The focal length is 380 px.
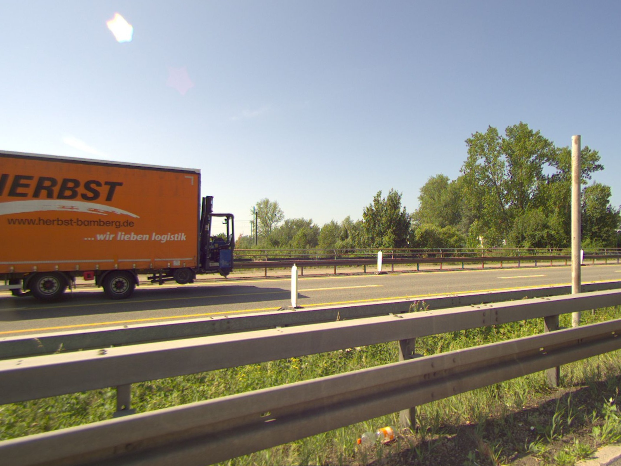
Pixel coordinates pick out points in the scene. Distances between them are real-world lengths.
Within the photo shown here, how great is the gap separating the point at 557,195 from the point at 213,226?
45.9 meters

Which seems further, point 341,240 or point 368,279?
point 341,240

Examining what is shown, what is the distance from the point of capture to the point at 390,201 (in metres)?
32.8

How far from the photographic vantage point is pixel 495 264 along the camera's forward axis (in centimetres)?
2617

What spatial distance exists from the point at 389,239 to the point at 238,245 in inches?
780

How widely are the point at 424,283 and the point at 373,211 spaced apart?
1782 centimetres

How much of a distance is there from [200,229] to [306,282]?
201 inches

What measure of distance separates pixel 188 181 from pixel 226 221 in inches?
72.2

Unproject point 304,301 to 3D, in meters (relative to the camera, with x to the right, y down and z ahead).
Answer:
(-0.16, 1.95, 11.35)

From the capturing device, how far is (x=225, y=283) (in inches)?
597

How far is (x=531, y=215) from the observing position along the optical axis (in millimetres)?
43421

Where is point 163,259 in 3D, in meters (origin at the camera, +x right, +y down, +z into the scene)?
(-4.75, 0.84, 12.41)

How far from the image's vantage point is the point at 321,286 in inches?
578

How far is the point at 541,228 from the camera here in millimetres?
42220

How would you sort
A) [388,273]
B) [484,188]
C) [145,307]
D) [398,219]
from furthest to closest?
[484,188] > [398,219] > [388,273] > [145,307]

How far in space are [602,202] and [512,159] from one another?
494 inches

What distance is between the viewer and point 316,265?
23.7 metres

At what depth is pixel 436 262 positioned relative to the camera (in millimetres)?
27190

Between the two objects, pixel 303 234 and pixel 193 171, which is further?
pixel 303 234

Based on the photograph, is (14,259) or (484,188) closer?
(14,259)

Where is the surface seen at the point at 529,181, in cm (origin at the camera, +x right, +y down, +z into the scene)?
(2884, -655, 4988)

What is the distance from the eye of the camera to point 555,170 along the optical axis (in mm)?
49330

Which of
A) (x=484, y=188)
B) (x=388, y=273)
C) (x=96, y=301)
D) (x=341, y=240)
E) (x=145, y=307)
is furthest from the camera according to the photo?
(x=341, y=240)
